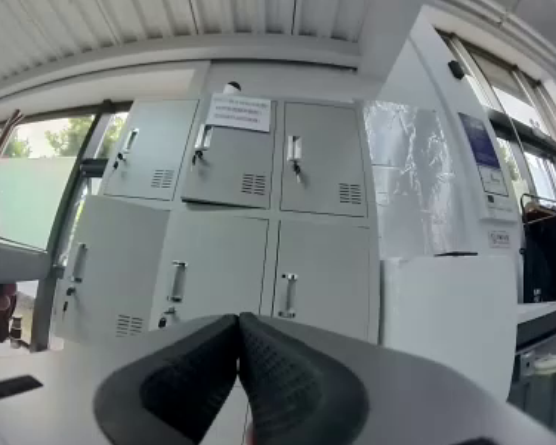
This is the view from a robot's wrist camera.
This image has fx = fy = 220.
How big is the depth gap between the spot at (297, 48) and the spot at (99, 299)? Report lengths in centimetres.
Just about 96.6 cm.
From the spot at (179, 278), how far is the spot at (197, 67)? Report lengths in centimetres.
I'd say 165.8 cm.
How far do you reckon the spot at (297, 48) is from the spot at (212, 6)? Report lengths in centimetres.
They're about 73.1 cm apart.
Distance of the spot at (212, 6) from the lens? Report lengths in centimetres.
119.6 cm.
